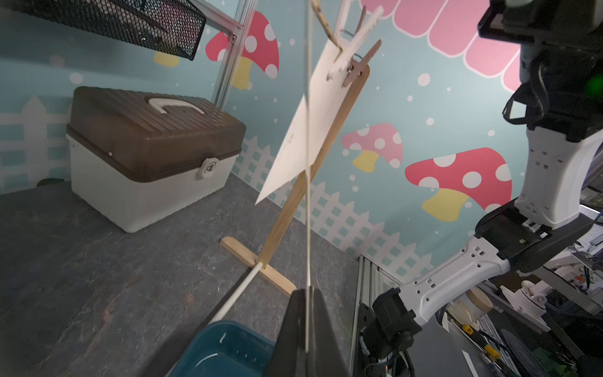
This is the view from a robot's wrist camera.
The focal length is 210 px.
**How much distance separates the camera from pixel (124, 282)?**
14.0in

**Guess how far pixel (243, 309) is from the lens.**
16.5in

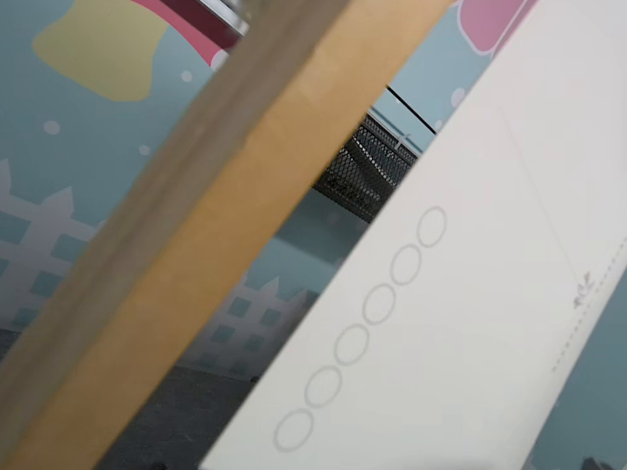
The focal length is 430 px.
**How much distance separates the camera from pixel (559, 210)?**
4.2in

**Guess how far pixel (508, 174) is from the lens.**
3.5in

